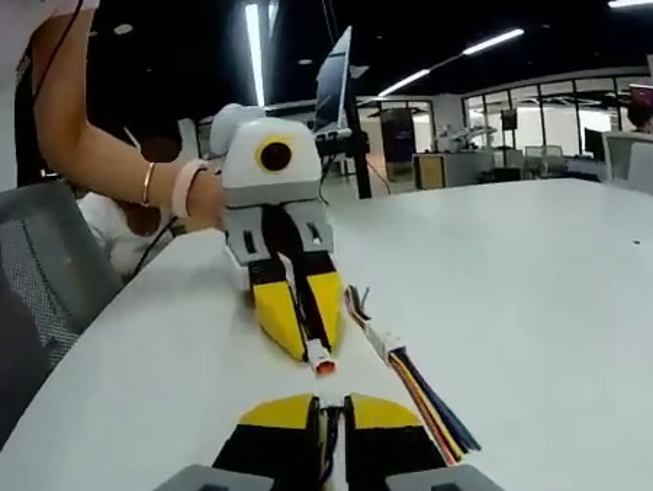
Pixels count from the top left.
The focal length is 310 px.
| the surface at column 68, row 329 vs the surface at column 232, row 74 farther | surface at column 232, row 74 |
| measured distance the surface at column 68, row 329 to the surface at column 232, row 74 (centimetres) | 515 |
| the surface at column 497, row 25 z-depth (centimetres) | 296 |
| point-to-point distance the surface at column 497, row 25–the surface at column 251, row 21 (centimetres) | 324 |
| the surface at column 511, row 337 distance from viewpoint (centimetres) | 15 |
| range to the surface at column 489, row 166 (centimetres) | 446 |
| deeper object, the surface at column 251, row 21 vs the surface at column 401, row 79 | surface at column 401, row 79 |
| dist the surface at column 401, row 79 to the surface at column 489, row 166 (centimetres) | 239 |
